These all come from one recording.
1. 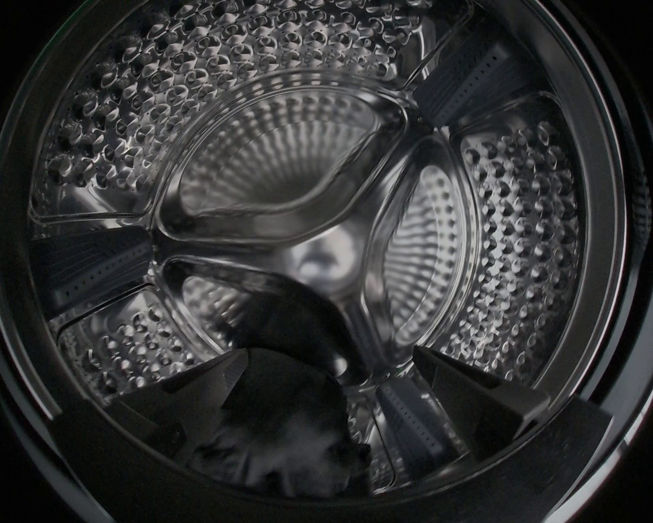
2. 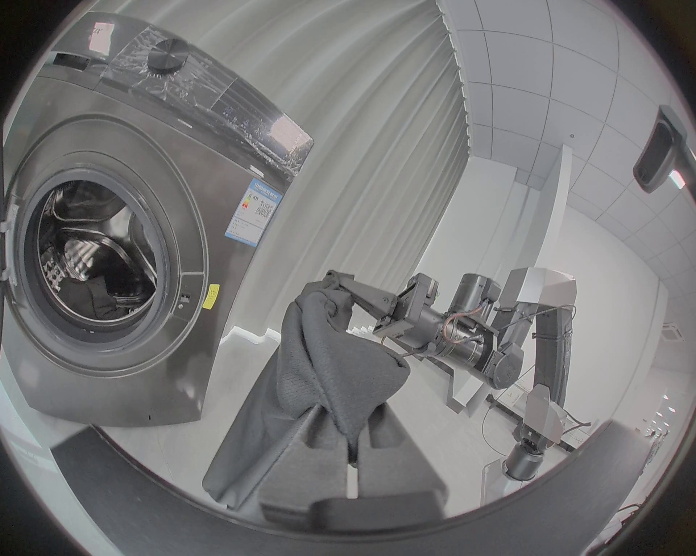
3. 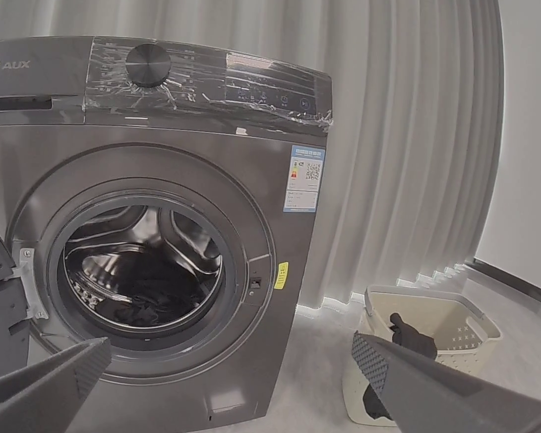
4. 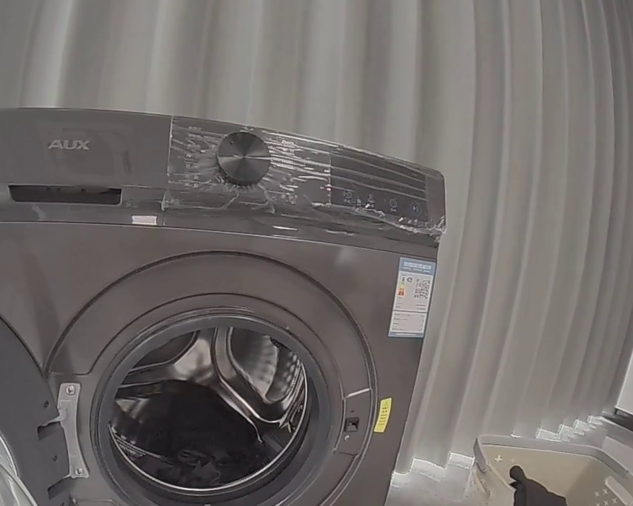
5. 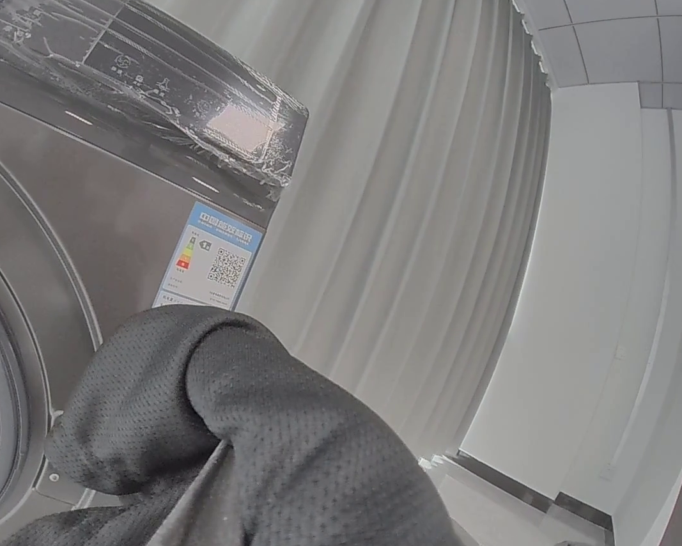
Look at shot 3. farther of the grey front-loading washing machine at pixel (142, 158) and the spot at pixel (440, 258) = The spot at pixel (440, 258)
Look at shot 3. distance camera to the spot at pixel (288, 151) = 0.402 m
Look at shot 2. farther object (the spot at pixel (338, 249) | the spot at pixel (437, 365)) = The spot at pixel (437, 365)
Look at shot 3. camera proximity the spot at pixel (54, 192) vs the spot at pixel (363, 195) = The spot at pixel (54, 192)
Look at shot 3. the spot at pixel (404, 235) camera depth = 1.348 m
